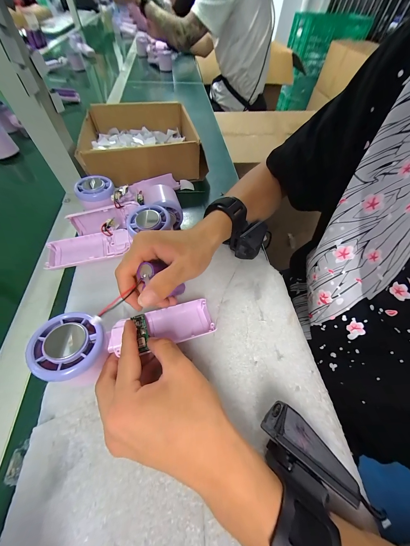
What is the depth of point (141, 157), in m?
0.368
